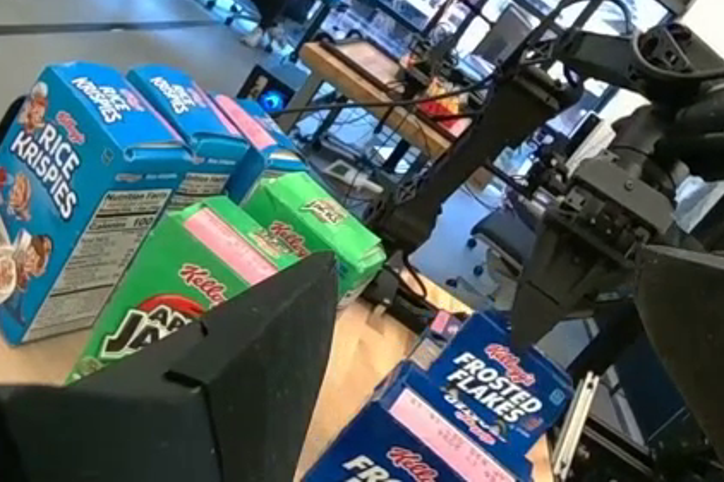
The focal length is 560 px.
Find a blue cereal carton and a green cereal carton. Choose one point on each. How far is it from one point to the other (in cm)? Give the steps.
Blue cereal carton: pixel (91, 165), depth ≈ 24.5 cm
Green cereal carton: pixel (294, 206), depth ≈ 29.3 cm
Gap across the image ≈ 8.1 cm
Depth gap = 29.3 - 24.5 = 4.8 cm
Straight-line distance = √(gap across the image² + depth gap²) = √(8.1² + 4.8²) = 9.4 cm
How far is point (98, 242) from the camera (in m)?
0.260
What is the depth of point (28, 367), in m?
0.262
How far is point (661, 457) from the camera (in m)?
0.852
